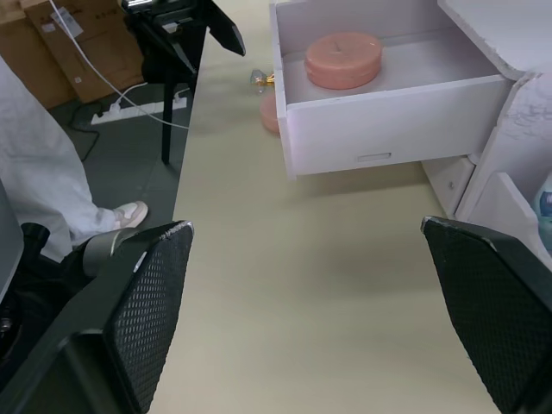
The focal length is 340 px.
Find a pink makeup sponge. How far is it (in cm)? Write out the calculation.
Location: (344, 58)
Endpoints: (304, 61), (380, 61)
Span in the image = 380 - 304 = 76 px
Physical span ≈ 5.3 cm
Distance = focal length · physical span / span in the image = 340 · 5.3 / 76 = 23.7 cm
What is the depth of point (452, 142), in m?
0.191
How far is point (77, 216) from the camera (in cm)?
101.9
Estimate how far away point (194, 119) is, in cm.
36.1
